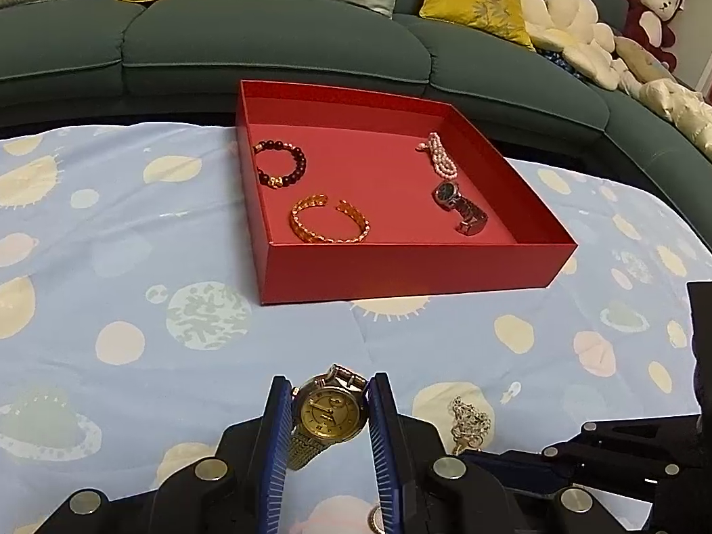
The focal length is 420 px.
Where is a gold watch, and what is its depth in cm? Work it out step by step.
Location: (329, 404)
Endpoints: (303, 385), (339, 442)
Size in pixels = √((339 − 303)² + (442 − 385)²) = 67 px
Real size ≈ 2.0 cm
Distance = focal length × real size ÷ size in pixels = 420 × 2.0 ÷ 67 = 12.5 cm
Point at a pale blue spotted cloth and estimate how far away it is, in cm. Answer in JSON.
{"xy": [51, 321], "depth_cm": 20.8}
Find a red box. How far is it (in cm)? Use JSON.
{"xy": [359, 141], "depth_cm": 42.0}
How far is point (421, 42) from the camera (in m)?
0.906
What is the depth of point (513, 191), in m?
0.358
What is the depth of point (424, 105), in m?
0.429
